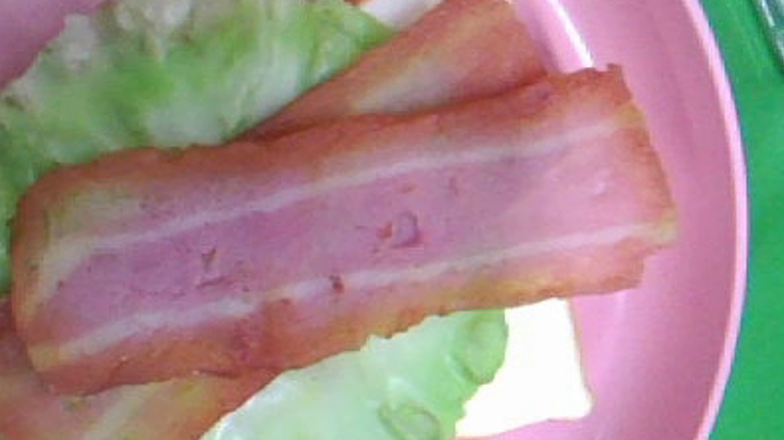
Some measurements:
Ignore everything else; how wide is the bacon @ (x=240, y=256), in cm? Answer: 4.5cm
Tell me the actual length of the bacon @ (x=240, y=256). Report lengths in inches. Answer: 5.4in
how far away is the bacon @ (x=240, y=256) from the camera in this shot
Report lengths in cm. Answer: 18.2cm
